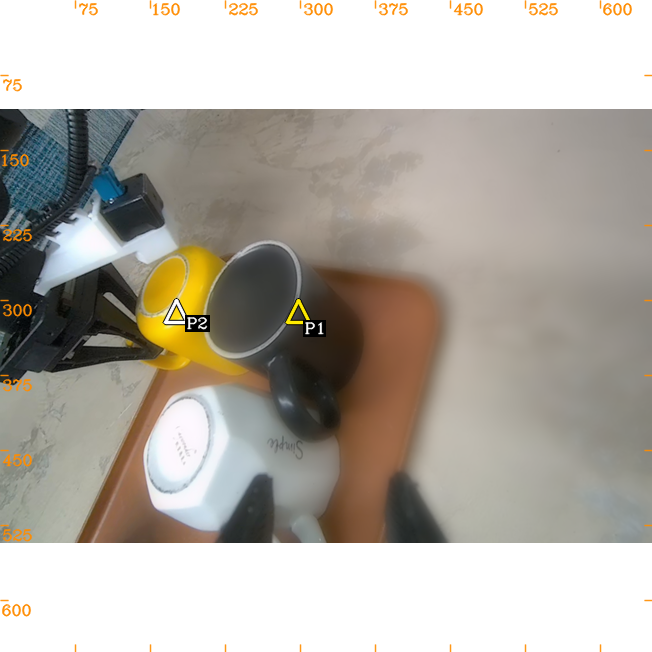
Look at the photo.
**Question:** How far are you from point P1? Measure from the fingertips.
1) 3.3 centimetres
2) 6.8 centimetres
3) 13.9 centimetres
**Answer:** 3)

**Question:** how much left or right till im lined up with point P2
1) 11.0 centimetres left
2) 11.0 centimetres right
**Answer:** 1)

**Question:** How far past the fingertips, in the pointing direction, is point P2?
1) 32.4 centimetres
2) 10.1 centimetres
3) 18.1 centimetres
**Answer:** 3)

